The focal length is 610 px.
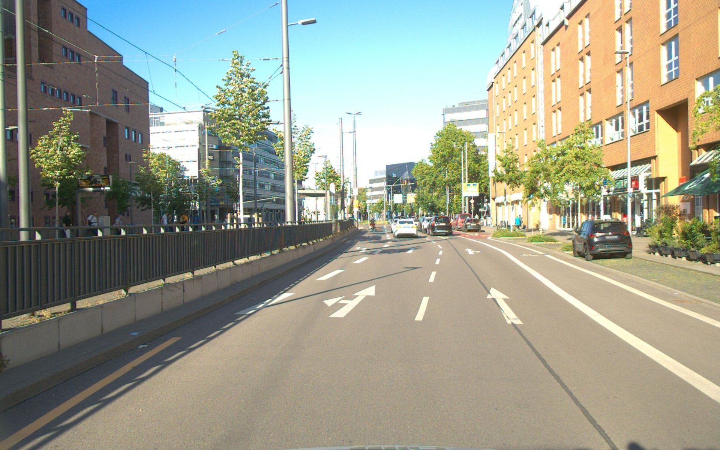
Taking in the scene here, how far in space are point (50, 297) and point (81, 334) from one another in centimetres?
63

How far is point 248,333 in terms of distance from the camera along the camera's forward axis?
8.89 m

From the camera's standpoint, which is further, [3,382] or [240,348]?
[240,348]

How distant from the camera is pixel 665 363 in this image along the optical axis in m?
7.16

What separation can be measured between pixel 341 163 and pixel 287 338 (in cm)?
4558

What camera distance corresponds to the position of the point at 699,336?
8880 mm

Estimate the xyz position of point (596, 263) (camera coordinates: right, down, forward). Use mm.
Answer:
(9118, 1586, 23969)

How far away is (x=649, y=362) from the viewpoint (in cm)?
722

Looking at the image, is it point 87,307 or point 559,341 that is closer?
point 87,307

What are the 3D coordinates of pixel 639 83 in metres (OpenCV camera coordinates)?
(17.20, -8.24, 38.03)

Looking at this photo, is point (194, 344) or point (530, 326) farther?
point (530, 326)

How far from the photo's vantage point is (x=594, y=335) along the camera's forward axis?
8880mm

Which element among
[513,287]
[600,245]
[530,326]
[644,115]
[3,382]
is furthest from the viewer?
[644,115]

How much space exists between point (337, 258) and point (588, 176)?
13.4m

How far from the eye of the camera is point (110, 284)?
321 inches

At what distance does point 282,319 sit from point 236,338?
1626 mm

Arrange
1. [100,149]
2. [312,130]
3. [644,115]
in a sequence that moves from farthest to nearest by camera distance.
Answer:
[100,149]
[644,115]
[312,130]

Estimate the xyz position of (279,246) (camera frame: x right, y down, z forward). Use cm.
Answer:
(-280, 79, 1969)

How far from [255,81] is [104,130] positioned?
57426 mm

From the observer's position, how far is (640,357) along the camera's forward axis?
750cm

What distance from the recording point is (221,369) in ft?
21.9

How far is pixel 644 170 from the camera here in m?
37.0

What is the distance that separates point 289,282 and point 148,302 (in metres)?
7.05
